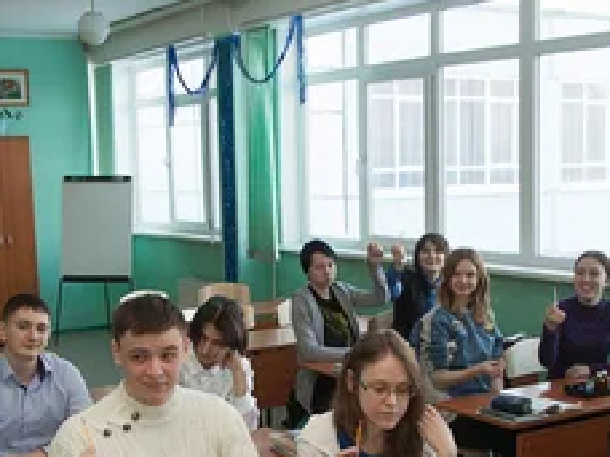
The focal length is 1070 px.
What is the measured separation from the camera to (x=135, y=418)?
267 cm

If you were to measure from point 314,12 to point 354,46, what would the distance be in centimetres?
45

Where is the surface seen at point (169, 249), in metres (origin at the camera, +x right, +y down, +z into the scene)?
(-1.47, 0.24, 11.76)

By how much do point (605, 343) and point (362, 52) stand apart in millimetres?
4136

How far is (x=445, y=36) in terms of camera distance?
810cm

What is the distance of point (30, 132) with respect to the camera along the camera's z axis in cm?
1241

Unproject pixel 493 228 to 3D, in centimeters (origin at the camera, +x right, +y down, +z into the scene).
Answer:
(135, 1, 769)

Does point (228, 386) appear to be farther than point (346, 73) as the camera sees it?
No

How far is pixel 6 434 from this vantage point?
162 inches

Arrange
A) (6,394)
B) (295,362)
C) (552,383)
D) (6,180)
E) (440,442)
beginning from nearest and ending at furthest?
(440,442) < (6,394) < (552,383) < (295,362) < (6,180)

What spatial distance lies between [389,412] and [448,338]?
2.46 metres

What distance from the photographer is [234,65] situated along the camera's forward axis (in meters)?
9.95

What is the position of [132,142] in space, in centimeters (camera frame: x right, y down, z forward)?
(-199, -97, 1262)

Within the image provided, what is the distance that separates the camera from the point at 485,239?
7758 mm

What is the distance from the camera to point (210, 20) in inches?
404

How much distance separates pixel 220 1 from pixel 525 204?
13.3 ft

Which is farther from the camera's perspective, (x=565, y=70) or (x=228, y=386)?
(x=565, y=70)

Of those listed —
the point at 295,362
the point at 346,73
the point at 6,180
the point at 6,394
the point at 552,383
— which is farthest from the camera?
the point at 6,180

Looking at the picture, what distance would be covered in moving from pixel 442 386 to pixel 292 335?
6.35ft

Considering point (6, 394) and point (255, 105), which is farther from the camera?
point (255, 105)

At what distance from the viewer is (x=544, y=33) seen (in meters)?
7.22

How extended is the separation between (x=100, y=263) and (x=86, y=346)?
3.17ft

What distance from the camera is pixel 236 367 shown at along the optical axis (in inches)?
173
